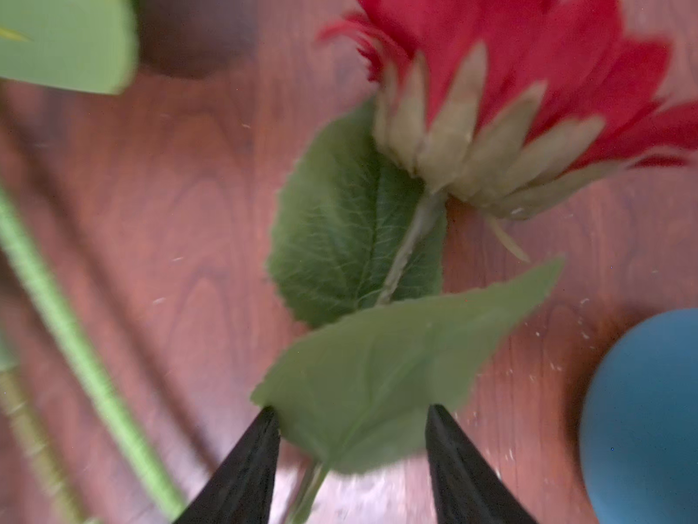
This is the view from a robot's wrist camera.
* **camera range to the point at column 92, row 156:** 4.6 inches
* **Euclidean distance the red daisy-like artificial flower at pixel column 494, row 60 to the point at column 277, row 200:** 3.4 inches
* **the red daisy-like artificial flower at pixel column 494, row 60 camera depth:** 2.3 inches
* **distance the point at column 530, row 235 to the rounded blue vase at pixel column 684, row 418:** 2.7 inches
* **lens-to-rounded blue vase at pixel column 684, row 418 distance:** 3.4 inches
